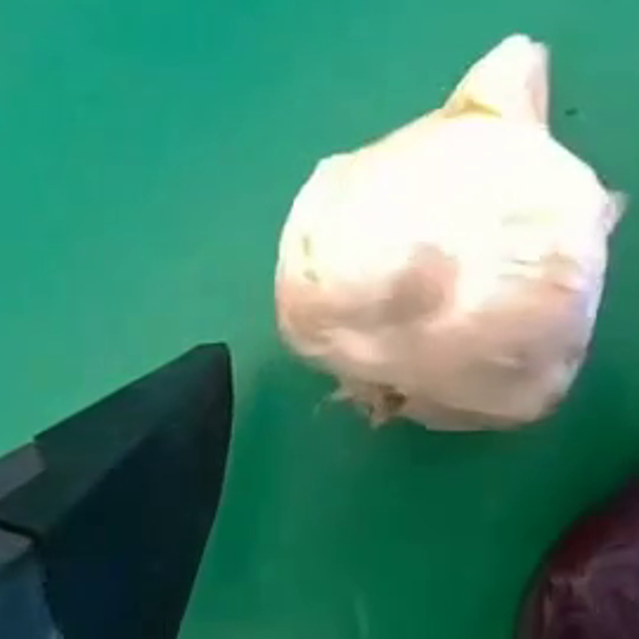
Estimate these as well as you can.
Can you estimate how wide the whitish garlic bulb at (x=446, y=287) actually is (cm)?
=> 4.3 cm
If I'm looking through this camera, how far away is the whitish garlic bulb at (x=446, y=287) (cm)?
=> 9.3 cm
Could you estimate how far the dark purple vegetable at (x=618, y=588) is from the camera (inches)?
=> 4.1 in
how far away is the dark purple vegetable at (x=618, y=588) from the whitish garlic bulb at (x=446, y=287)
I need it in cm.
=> 4.9 cm
